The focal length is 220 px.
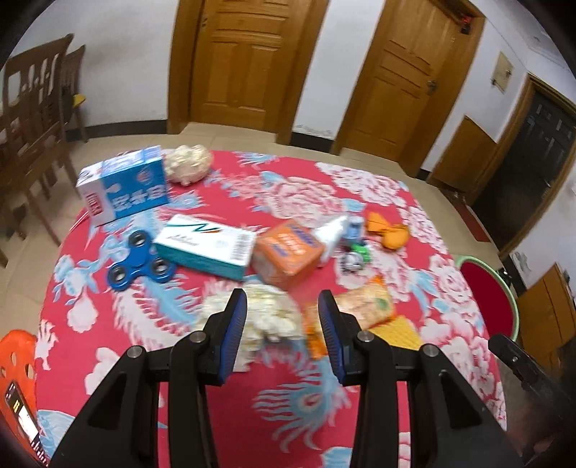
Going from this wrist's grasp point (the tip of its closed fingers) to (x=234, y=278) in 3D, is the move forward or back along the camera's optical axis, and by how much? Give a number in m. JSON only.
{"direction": "forward", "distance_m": 0.061}

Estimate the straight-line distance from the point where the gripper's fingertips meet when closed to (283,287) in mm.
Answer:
52

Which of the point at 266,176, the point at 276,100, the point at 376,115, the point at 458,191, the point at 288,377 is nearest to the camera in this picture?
the point at 288,377

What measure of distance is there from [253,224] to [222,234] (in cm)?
5.4

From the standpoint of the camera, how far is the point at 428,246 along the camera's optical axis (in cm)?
30.5

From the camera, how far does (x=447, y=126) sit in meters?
1.464

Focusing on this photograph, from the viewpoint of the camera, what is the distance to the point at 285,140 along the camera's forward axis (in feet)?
5.322

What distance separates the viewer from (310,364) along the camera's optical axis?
0.162m

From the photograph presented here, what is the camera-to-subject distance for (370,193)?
36.3 cm

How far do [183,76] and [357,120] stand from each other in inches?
59.48

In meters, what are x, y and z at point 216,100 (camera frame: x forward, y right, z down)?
(1.515, -0.571, -1.144)

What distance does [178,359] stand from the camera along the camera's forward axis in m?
0.061

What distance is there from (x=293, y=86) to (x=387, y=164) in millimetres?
1204

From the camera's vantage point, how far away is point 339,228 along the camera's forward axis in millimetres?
239

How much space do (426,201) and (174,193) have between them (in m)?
1.999

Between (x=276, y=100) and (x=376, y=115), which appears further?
(x=376, y=115)

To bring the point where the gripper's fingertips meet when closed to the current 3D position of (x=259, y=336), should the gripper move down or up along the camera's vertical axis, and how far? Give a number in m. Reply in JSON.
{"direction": "down", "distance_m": 0.032}

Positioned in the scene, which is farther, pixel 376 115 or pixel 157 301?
pixel 376 115

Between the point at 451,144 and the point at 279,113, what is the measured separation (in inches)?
66.70

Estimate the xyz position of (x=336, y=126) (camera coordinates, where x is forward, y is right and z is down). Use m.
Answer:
(1.554, 0.401, -0.879)

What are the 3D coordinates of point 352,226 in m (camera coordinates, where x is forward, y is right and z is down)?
(0.278, 0.087, -0.015)

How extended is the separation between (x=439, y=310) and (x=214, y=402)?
10.66 inches

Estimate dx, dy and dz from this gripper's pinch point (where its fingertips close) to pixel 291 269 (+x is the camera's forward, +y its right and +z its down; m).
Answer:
(0.039, 0.005, -0.011)

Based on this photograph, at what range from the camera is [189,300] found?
0.177m

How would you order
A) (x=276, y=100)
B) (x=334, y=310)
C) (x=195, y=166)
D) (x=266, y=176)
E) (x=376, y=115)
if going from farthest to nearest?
1. (x=376, y=115)
2. (x=276, y=100)
3. (x=266, y=176)
4. (x=195, y=166)
5. (x=334, y=310)

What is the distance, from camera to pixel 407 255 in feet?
0.912
